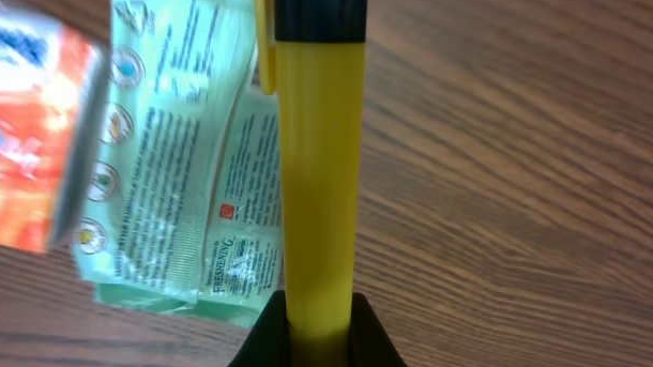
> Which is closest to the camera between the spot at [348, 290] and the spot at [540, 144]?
The spot at [348, 290]
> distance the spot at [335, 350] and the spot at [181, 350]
11.5 cm
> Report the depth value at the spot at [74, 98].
11.0 cm
